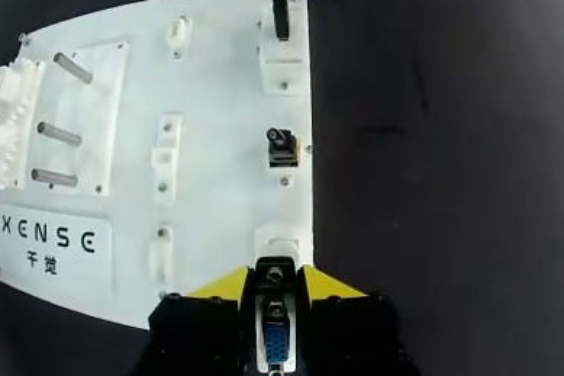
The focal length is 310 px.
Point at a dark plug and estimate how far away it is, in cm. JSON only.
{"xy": [282, 147], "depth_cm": 17.2}
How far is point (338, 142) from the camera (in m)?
0.199
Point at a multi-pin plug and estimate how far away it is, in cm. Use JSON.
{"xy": [273, 337], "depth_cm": 10.6}
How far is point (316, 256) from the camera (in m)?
0.187
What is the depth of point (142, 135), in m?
0.195
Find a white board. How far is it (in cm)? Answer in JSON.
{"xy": [116, 132], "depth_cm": 19.6}
